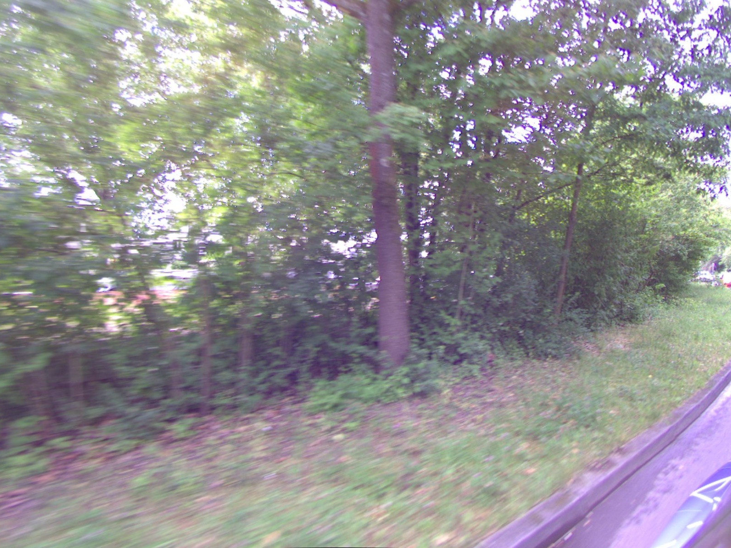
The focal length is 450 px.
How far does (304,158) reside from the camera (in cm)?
461

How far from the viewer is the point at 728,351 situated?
785cm

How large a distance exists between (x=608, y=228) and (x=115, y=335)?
964cm

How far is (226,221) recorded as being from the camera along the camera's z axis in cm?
476

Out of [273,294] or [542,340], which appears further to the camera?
[542,340]

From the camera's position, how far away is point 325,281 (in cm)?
558

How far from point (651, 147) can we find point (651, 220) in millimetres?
4664

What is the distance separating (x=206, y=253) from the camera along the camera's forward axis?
401 cm

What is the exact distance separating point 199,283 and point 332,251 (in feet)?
6.24

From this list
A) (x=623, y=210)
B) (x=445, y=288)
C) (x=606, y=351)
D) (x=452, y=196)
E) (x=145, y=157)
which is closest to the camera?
(x=145, y=157)

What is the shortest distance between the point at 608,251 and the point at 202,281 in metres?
9.83

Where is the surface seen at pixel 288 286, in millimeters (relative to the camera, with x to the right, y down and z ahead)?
(-785, 121, 4555)

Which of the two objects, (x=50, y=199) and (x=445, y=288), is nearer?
(x=50, y=199)

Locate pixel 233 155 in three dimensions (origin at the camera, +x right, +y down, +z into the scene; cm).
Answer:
(-158, -137, 533)

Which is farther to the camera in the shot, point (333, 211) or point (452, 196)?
point (333, 211)

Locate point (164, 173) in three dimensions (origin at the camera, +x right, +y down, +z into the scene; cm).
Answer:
(-226, -108, 495)

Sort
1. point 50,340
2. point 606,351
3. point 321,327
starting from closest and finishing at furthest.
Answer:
1. point 50,340
2. point 321,327
3. point 606,351

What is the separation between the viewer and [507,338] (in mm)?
7513

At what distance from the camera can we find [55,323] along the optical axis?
12.8 feet

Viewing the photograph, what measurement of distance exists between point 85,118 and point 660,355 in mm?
7788

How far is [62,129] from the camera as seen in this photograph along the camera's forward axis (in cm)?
435

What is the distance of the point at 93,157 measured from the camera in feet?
11.5

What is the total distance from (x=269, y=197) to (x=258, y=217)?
22.9 inches
